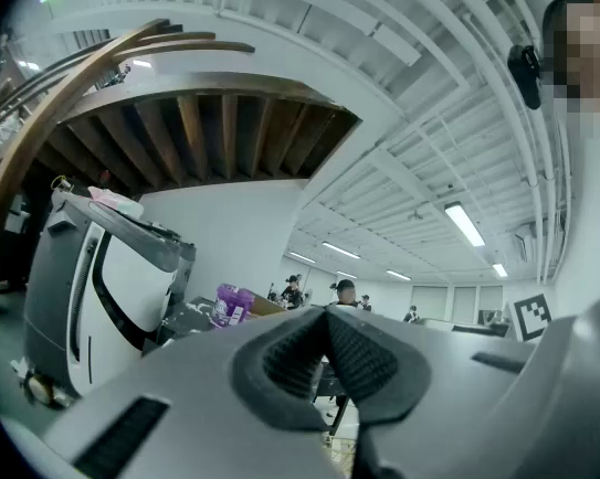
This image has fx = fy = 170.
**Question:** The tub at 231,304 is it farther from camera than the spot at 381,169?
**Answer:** no

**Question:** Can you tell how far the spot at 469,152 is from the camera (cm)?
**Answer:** about 96.4 centimetres

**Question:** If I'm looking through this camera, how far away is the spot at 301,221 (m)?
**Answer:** about 3.986 metres

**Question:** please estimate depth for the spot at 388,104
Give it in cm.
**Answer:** about 81.8 centimetres

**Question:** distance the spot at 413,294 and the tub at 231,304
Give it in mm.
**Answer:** about 5705 millimetres

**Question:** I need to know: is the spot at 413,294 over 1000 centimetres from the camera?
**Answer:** no

